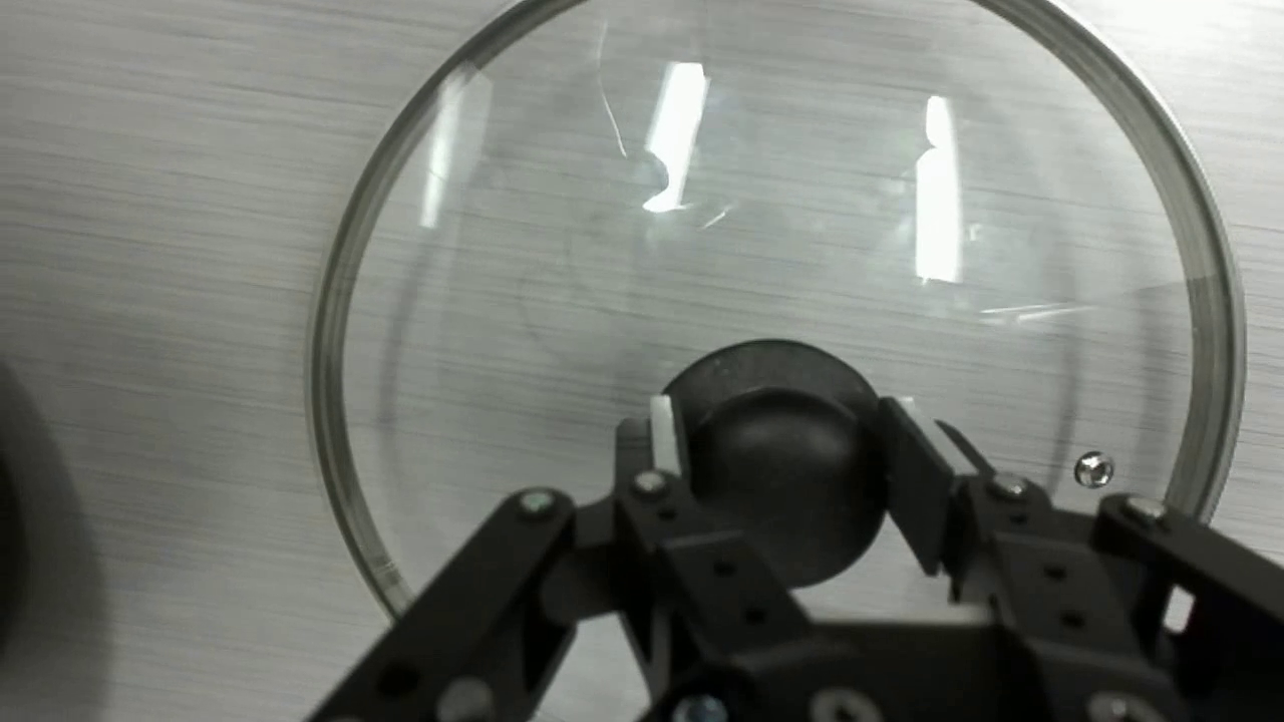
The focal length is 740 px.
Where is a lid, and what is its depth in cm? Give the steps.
Location: (885, 182)
Endpoints: (313, 324), (1219, 217)
Size in the image = √((1219 − 313)² + (324 − 217)²) = 912 px
True size ≈ 25.0 cm
Depth = focal length × true size / size in the image = 740 × 25.0 / 912 = 20.3 cm
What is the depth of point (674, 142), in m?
0.219
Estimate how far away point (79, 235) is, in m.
0.241
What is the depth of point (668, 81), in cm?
21.4
